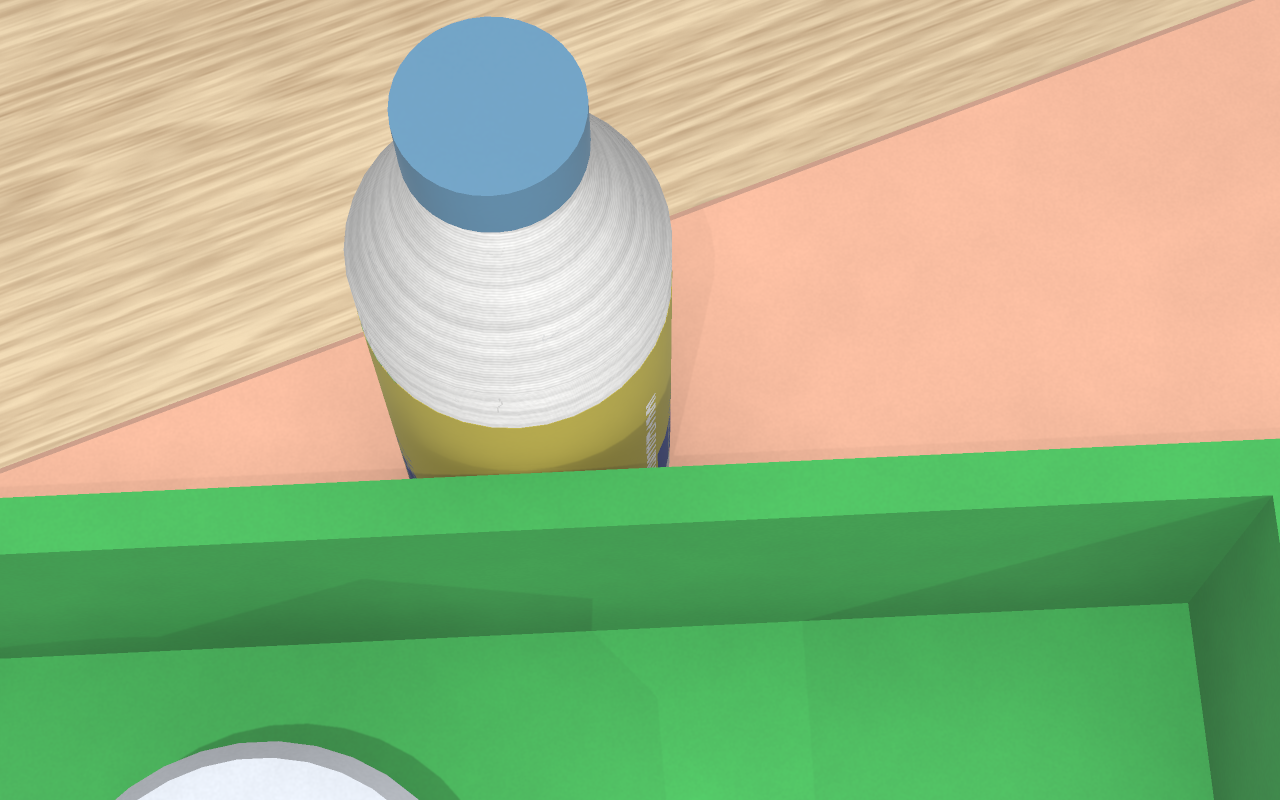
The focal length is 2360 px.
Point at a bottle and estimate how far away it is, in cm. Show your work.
Location: (512, 265)
Edges: (344, 252), (671, 237)
Size in the image = sqrt((671 - 344)^2 + (252 - 237)^2) = 327 px
True size ≈ 5.5 cm
Distance = focal length * true size / size in the image = 2360 * 5.5 / 327 = 39.7 cm
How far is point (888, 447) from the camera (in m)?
0.504
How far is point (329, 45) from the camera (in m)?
1.374
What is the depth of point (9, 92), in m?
1.365
